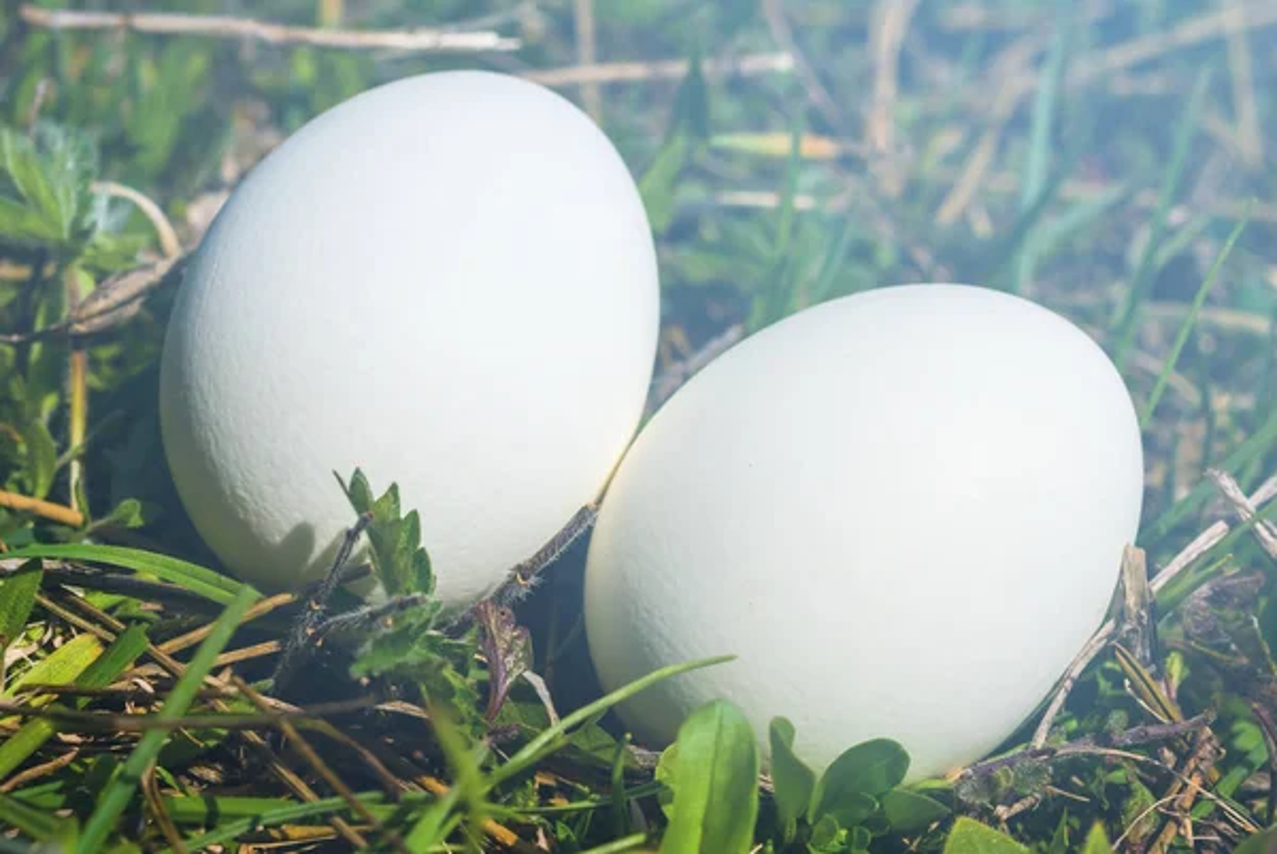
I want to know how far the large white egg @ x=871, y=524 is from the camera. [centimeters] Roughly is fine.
13

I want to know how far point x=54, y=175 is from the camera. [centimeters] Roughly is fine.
17

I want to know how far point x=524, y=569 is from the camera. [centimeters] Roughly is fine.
15

